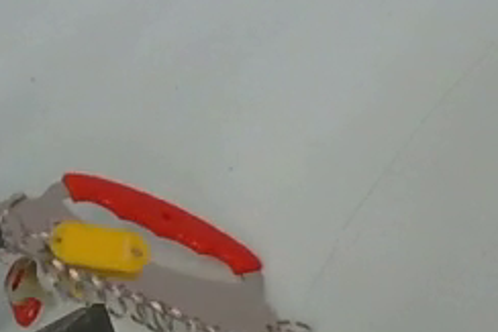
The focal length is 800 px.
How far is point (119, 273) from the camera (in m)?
0.40
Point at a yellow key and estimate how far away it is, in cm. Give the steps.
Location: (96, 247)
Edge pixels: (52, 240), (148, 258)
Size in pixels = √((148 - 52)² + (258 - 240)²) = 98 px
True size ≈ 4.7 cm
Distance = focal length · true size / size in pixels = 800 · 4.7 / 98 = 38.4 cm
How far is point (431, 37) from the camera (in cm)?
55.3
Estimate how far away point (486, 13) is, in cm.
56.2
